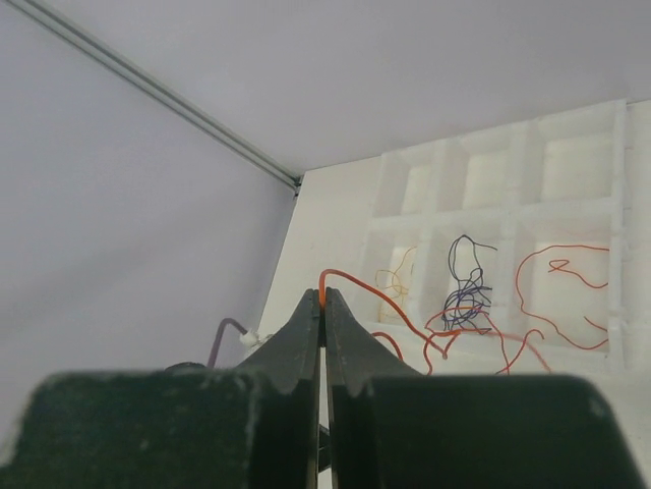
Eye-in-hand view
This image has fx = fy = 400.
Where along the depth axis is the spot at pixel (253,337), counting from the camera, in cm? 49.7
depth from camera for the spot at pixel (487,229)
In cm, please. 55.7
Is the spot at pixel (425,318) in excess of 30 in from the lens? No.
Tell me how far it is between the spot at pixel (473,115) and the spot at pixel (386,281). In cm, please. 31.3
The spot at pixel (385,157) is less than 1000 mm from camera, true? Yes.
